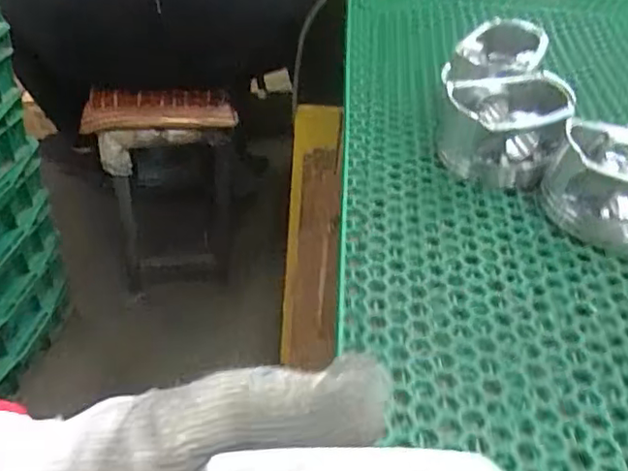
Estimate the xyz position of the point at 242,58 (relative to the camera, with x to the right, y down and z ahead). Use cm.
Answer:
(-18.9, -46.8, 159.1)

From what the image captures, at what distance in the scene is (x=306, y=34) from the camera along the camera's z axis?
2.549ft

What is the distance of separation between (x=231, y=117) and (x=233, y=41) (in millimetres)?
601

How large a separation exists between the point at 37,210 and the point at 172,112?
10.35 inches

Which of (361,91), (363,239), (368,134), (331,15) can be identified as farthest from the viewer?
(331,15)

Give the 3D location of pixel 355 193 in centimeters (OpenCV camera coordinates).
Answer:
(2.5, -2.7, 38.6)

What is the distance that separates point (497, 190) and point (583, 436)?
165 mm

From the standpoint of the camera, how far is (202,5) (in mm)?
1318

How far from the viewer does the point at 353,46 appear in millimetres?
557

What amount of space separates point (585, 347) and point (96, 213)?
52.15 inches

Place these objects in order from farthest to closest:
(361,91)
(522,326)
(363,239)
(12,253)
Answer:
(12,253) > (361,91) > (363,239) > (522,326)

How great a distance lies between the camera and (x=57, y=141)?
1396mm

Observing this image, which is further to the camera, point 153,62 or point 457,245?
point 153,62

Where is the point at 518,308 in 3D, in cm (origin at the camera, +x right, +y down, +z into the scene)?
(10.4, 3.7, 32.1)

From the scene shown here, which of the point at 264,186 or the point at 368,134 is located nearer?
the point at 368,134

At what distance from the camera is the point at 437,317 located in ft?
1.024

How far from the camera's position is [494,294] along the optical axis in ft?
1.074

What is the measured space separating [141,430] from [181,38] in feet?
4.441

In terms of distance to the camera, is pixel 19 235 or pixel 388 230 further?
pixel 19 235

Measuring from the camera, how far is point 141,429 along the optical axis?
0.140 m

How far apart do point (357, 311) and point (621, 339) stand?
0.421 ft

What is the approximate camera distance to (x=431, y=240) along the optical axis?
0.356 metres

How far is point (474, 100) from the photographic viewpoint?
1.397 ft
